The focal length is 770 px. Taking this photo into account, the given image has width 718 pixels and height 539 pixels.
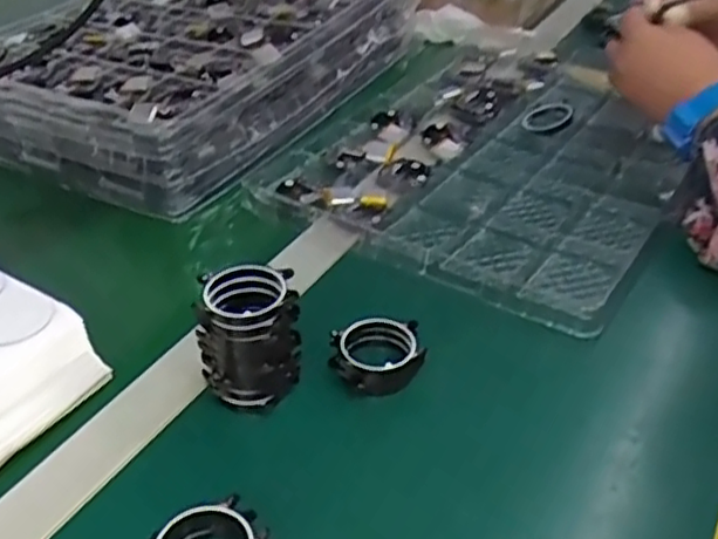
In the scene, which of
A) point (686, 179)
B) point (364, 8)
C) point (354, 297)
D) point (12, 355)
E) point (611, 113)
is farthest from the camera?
point (364, 8)

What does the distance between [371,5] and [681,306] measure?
17.81 inches

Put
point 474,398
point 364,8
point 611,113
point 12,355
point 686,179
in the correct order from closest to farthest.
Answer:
point 12,355 → point 474,398 → point 686,179 → point 611,113 → point 364,8

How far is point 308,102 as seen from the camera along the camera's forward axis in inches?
28.82

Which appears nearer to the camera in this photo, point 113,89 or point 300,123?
point 113,89

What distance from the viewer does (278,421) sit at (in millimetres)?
452

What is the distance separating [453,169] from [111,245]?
0.30 metres

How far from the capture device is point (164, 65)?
680 millimetres

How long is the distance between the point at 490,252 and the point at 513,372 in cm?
11.1

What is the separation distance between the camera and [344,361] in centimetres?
45.6

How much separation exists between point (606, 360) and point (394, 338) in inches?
5.25

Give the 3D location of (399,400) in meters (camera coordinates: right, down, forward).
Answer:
(0.025, 0.081, 0.479)

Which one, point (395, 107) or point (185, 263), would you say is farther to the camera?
point (395, 107)

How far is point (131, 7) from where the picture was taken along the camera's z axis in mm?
805

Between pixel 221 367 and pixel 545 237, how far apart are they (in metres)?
0.27

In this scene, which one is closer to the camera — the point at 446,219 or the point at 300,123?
the point at 446,219

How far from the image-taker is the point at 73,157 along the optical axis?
638mm

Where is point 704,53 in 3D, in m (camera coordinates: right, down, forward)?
(0.274, -0.171, 0.612)

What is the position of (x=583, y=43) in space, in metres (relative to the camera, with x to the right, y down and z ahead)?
(0.255, -0.256, 0.876)

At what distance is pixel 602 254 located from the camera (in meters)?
0.56

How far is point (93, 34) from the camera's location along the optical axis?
0.76 m

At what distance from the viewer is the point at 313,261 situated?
1.963 ft

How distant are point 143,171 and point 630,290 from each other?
374mm
